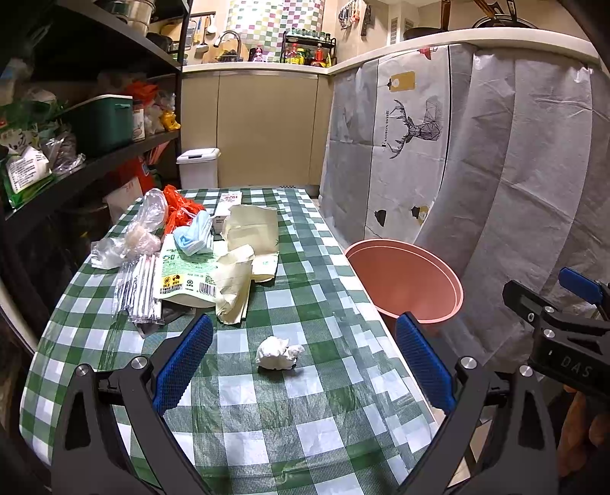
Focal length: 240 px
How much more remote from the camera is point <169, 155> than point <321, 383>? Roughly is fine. It's 85 cm deeper.
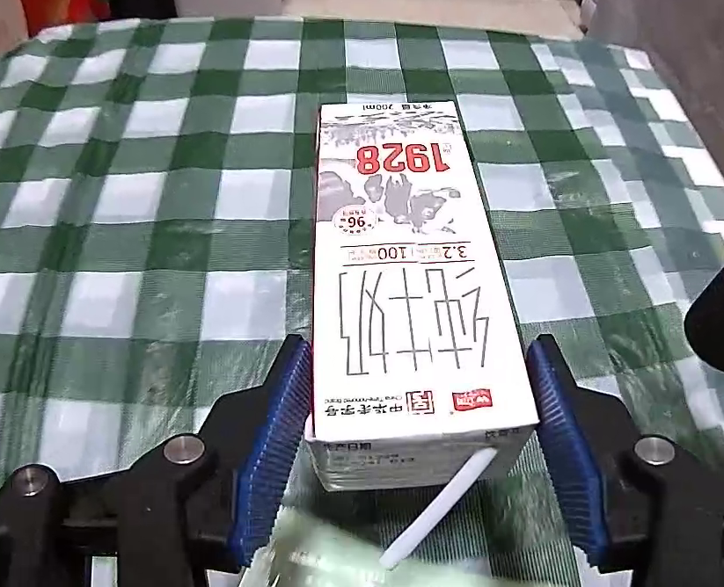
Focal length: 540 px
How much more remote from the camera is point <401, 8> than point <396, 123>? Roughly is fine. It's 76 cm deeper.
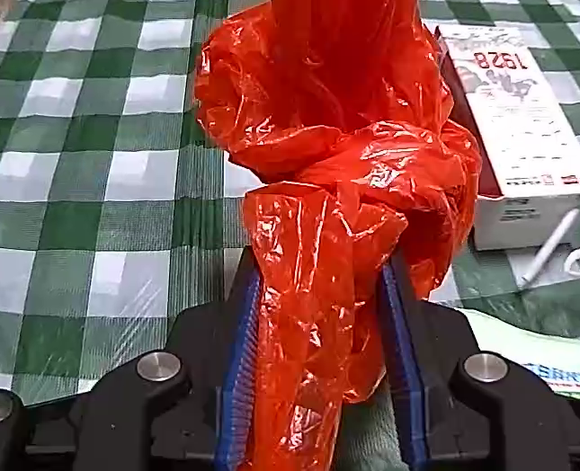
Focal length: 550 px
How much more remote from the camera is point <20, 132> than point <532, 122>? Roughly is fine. It's 4 cm deeper.
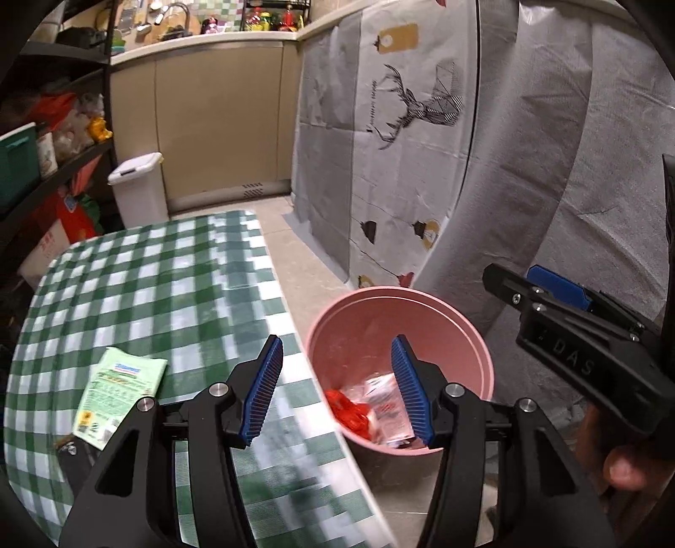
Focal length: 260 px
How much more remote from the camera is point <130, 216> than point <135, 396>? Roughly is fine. It's 55 cm deeper.
